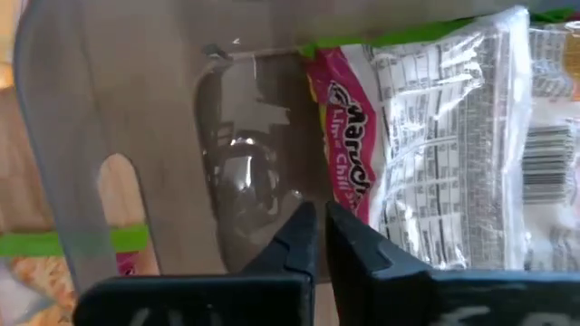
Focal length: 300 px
forward reach from the jaw tips to the crinkly pink-and-white ramen packet at 435,144: 18 mm
lateral correction for the crinkly pink-and-white ramen packet at 435,144: right
the crinkly pink-and-white ramen packet at 435,144 vertical offset from gripper line, tool frame: 22 mm up
